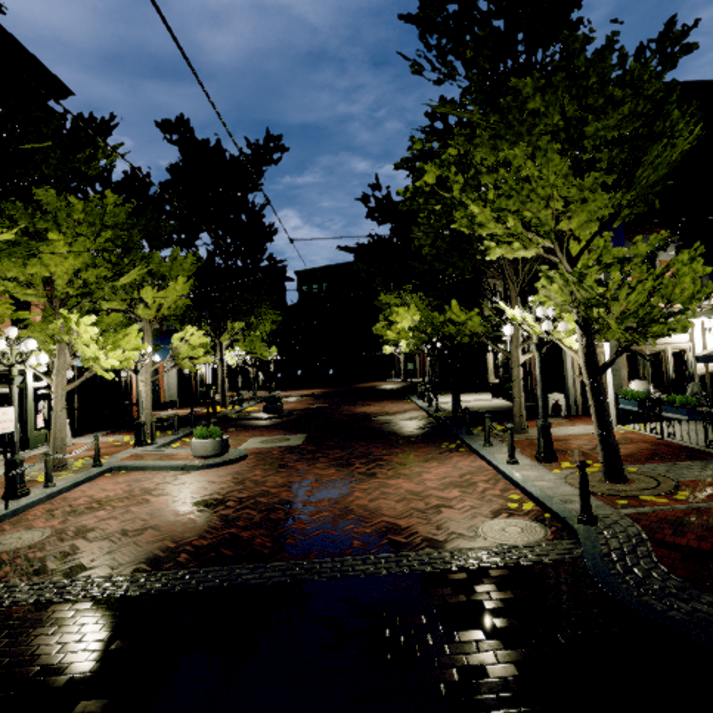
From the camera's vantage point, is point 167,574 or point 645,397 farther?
point 645,397

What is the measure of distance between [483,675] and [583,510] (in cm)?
348

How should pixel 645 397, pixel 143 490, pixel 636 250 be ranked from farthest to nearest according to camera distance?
pixel 645 397
pixel 143 490
pixel 636 250

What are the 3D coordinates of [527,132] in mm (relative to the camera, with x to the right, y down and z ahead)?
(2801, -3671, 7405)

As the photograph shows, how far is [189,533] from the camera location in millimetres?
8008

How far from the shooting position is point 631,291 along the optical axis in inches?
326

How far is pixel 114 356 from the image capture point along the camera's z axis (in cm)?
1267

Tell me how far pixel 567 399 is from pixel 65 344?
16399 millimetres

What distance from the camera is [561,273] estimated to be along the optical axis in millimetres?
6954

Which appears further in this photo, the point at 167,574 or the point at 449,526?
the point at 449,526

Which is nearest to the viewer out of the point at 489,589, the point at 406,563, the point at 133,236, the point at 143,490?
the point at 489,589

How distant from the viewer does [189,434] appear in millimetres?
19423

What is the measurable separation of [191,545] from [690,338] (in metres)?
15.1

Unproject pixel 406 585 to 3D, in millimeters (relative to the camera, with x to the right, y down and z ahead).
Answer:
(604, 2656, 5658)

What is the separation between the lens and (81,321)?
11868 mm

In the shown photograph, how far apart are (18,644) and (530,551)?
5.87 metres

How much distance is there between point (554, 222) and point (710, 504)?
5005 millimetres

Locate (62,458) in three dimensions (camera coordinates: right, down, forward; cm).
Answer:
(-787, 269, 1320)

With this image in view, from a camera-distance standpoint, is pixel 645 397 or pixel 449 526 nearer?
pixel 449 526

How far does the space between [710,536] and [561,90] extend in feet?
20.9

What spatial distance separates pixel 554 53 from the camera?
6.72 metres

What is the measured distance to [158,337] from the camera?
20300 mm

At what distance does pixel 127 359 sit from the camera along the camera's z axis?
13.2m
